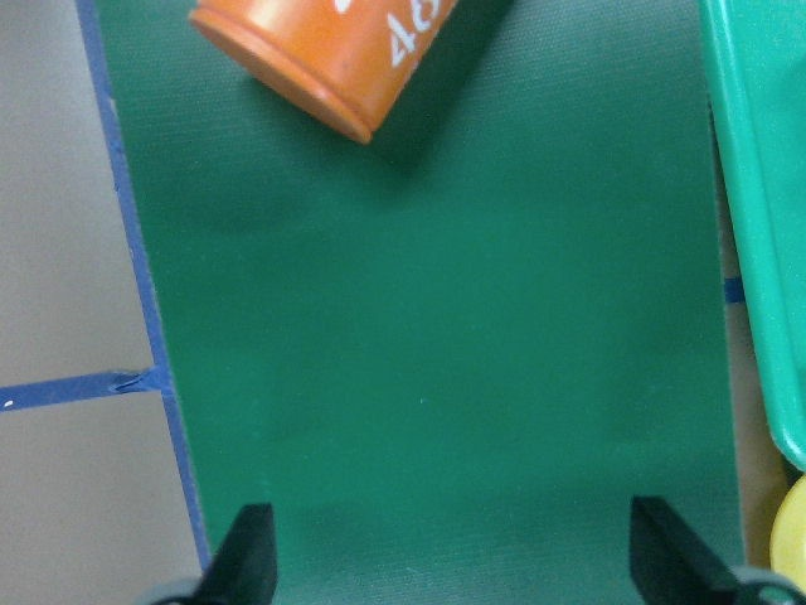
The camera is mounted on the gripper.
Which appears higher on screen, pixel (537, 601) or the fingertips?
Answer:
The fingertips are higher in the camera image.
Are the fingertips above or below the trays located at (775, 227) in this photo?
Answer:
In the photo, the fingertips are below the trays located at (775, 227).
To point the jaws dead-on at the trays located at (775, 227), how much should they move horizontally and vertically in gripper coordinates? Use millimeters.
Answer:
Go 121 mm to the right and 79 mm up.
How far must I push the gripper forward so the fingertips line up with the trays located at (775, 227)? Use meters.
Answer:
Approx. 0.059 m.
